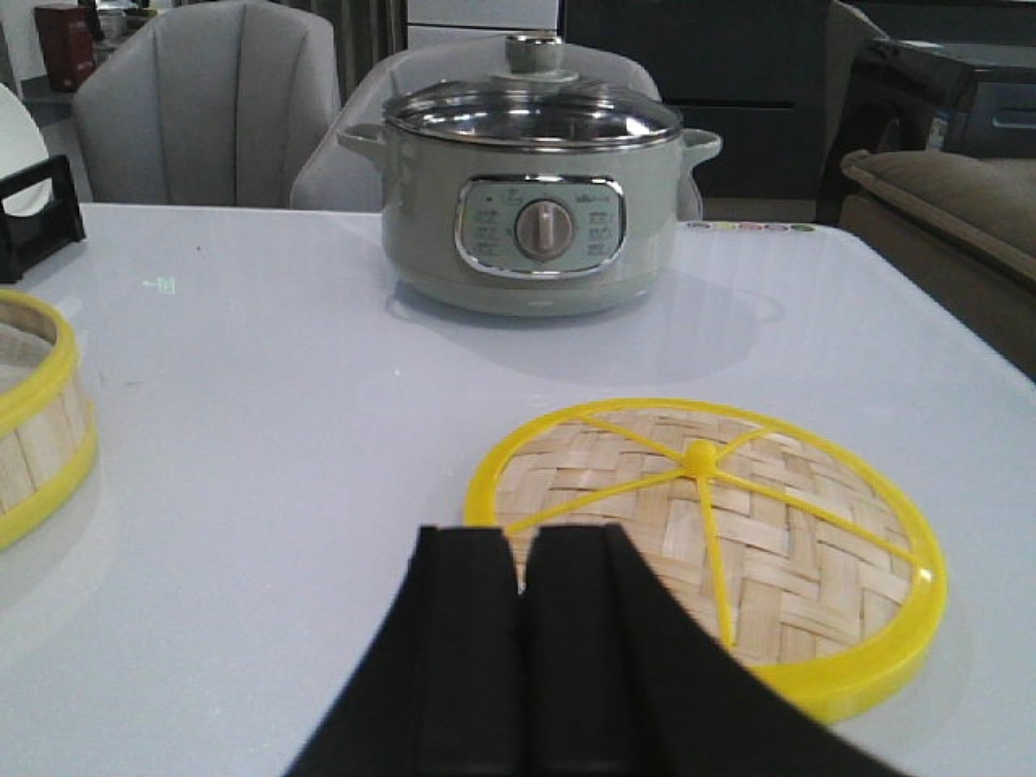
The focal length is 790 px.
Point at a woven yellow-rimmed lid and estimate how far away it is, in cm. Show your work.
Location: (793, 551)
Edges: (517, 429), (932, 634)
Span in the image = sqrt((932 - 517)^2 + (634 - 429)^2) = 463 px
Physical span: about 21.8 cm
Distance from the camera = focal length * physical span / span in the image = 790 * 21.8 / 463 = 37.2 cm
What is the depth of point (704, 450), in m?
0.379
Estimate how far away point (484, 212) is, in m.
0.553
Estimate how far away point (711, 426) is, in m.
0.438
